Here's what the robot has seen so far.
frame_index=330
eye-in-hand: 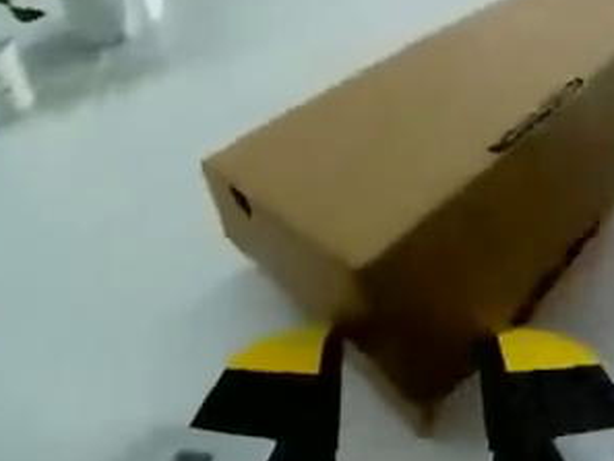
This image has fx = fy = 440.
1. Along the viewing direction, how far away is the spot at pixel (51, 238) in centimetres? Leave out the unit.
33.3
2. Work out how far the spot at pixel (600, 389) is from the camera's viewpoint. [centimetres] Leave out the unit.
7.1
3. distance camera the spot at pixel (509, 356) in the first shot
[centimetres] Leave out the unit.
9.1
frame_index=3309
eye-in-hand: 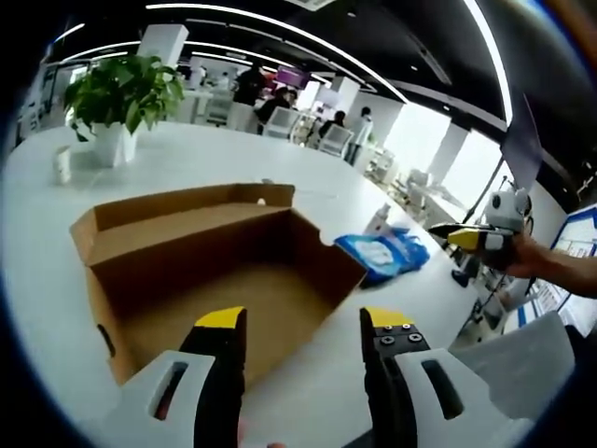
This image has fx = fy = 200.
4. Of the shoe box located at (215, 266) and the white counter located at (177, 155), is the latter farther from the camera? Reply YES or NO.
YES
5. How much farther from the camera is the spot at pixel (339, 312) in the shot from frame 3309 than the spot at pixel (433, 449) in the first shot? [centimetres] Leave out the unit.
8.5
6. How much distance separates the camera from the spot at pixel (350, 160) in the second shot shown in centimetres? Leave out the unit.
372.1
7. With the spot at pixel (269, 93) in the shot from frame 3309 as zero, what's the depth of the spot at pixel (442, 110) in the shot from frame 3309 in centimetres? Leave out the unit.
98.1
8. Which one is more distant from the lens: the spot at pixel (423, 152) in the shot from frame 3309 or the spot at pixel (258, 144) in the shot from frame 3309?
spot at pixel (423, 152) in the shot from frame 3309
